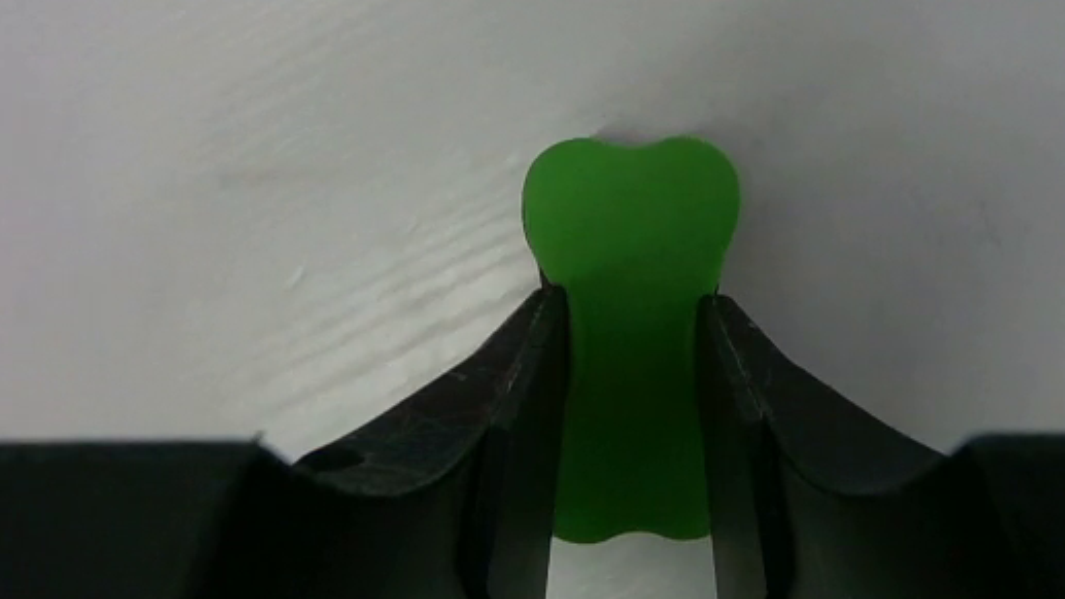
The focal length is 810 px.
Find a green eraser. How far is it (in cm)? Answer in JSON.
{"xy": [627, 225], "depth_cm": 14.1}
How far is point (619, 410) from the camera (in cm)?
13.8
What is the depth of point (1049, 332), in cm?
15.9
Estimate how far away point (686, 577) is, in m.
0.164
